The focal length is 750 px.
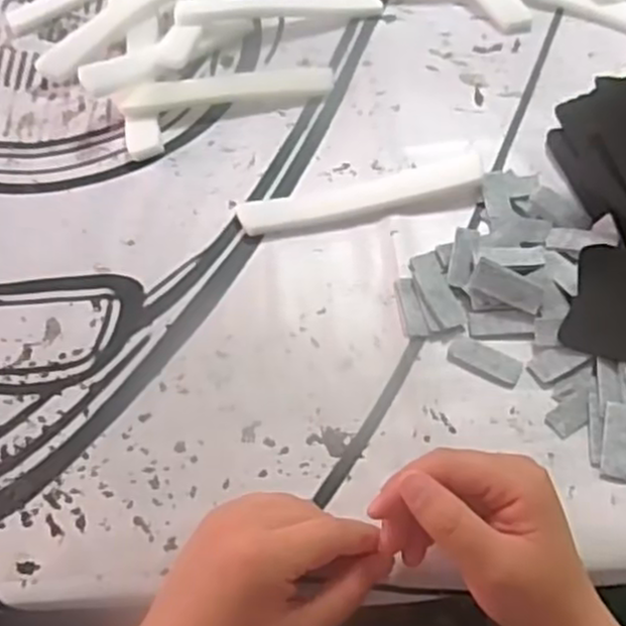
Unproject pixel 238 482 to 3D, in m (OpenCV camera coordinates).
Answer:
(-0.045, 0.102, 0.445)

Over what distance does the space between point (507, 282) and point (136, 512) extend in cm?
28.0

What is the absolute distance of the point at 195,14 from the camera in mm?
672

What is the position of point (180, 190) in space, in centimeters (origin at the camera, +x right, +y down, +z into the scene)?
(-10.3, -9.5, 58.3)

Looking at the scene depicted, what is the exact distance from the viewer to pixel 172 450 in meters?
0.460

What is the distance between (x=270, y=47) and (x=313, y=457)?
40.7 centimetres

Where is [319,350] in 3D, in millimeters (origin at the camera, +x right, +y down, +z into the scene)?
(4, 26, 501)

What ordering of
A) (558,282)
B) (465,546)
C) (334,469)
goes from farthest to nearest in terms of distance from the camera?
(558,282)
(334,469)
(465,546)

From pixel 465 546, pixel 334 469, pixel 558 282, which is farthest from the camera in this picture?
pixel 558 282

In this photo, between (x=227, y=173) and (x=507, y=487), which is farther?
(x=227, y=173)

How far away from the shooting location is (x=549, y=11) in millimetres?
710

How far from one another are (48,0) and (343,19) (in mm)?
285

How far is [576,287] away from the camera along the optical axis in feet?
1.629

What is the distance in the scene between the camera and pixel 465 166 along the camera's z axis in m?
0.582

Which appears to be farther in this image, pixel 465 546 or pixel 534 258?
pixel 534 258

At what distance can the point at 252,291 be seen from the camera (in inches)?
20.86

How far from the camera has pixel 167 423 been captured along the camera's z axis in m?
0.471

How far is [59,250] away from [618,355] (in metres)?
0.395

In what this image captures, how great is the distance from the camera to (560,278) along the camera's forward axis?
1.662 ft

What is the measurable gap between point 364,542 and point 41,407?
0.760ft

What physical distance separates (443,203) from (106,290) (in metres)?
0.258

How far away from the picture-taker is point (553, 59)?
2.212 feet
